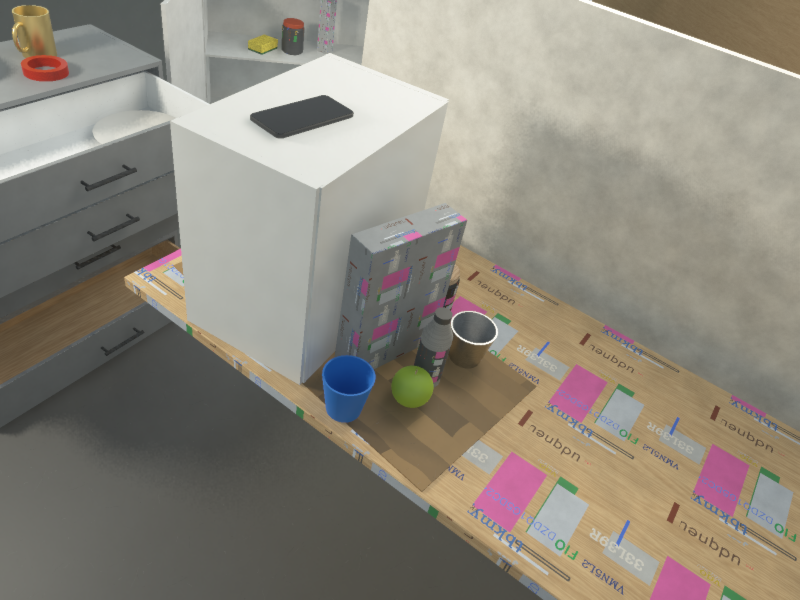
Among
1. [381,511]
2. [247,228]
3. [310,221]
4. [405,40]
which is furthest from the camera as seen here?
[381,511]

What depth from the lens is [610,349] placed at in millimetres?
1298

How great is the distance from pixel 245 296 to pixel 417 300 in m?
0.293

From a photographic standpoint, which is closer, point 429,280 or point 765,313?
point 429,280

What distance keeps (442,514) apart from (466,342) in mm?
309

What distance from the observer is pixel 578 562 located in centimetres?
93.1

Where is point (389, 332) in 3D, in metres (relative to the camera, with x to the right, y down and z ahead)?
(-0.018, 0.057, 1.100)

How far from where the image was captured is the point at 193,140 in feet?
2.942

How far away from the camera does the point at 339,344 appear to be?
1108 mm

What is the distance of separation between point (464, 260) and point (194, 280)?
2.051 ft

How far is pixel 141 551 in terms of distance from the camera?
4.894 ft

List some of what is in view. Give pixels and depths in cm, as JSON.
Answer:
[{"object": "box", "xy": [397, 283], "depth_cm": 102.0}]

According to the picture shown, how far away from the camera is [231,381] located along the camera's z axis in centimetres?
191.2

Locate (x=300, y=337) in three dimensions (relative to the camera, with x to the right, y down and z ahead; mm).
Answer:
(-162, 61, 1018)

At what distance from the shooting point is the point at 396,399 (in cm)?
107.3

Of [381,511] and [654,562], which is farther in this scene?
[381,511]

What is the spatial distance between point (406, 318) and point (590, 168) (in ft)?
1.748

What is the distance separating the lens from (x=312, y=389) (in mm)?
1089
